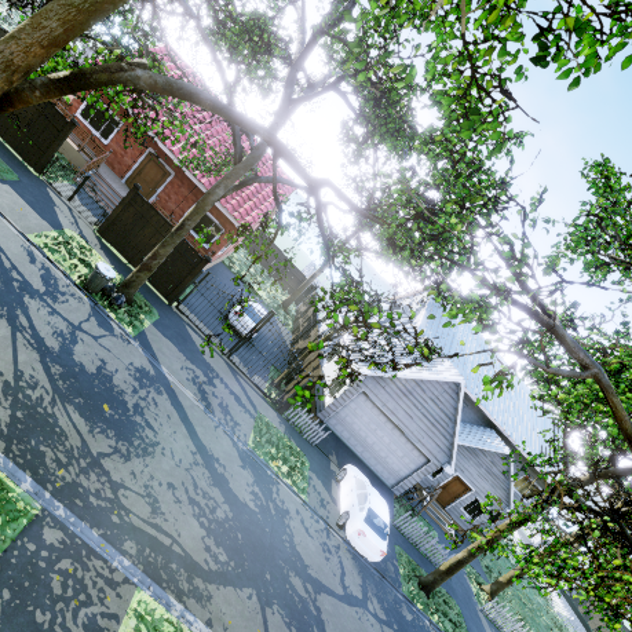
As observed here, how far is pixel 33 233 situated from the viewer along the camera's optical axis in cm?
1357

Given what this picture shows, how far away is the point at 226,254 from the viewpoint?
28.9 meters

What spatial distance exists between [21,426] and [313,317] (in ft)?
76.1

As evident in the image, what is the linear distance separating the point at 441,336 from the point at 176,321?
18490 mm

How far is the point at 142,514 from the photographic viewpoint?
8.89 metres

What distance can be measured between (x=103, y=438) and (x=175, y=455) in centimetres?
224

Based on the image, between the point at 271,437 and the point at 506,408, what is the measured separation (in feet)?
66.6

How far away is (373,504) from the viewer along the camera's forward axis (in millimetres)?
16315

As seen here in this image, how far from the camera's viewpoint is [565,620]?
35.6 metres

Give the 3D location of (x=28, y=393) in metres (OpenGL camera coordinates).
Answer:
(-6.20, -1.67, -8.73)

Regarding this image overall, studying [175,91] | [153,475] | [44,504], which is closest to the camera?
[175,91]

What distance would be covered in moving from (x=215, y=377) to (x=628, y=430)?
12663mm

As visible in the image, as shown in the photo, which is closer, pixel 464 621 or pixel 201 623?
pixel 201 623

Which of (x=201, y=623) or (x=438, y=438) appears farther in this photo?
(x=438, y=438)

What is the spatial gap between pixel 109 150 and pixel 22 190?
25.7ft

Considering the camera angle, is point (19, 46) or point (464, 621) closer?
point (19, 46)

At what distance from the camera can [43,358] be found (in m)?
9.84

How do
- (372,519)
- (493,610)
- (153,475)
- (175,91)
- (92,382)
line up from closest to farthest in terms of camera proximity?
(175,91), (153,475), (92,382), (372,519), (493,610)

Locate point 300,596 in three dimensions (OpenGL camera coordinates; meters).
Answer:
(-0.42, -7.54, -11.24)

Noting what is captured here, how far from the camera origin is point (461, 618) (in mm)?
18968

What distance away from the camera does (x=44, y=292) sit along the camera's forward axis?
11788 mm

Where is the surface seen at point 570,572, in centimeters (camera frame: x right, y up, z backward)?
(526, -539, -945)

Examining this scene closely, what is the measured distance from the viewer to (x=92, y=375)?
10.9 metres
